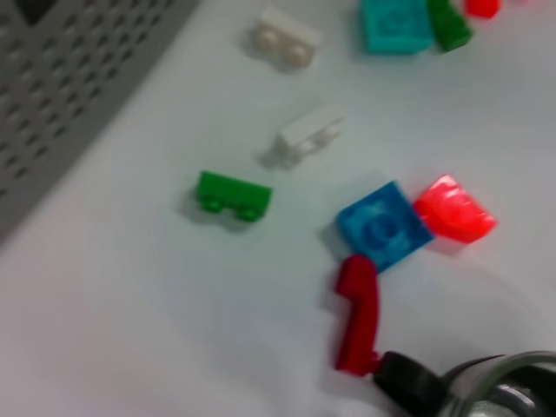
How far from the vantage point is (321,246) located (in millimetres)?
237

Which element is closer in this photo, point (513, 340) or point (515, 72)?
point (513, 340)

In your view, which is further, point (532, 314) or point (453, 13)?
point (453, 13)

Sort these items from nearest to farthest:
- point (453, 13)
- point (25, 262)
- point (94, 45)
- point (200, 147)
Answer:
point (94, 45) → point (25, 262) → point (200, 147) → point (453, 13)

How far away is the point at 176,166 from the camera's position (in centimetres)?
24.0

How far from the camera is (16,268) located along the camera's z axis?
0.215 meters

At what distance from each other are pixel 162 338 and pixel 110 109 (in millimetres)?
97

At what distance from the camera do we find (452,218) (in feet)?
0.771

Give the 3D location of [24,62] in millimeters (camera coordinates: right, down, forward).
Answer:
(-71, -43, 154)

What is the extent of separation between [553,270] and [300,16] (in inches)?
6.95

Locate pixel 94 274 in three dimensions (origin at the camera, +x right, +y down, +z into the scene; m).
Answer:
(-0.073, 0.026, 0.219)

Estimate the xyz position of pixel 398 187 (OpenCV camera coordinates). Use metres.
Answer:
(0.056, -0.011, 0.234)

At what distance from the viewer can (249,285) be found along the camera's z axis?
0.742 ft

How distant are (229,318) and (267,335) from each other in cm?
1.7

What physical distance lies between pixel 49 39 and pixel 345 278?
0.141 m

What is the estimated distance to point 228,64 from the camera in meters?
0.261

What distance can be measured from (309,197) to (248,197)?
0.034 m

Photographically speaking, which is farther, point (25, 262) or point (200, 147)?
point (200, 147)

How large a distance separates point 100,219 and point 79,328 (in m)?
0.046

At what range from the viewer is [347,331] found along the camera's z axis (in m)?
0.224

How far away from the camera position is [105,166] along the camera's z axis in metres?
0.235

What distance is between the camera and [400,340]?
0.227 m

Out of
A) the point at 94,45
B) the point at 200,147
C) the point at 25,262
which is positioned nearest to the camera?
the point at 94,45
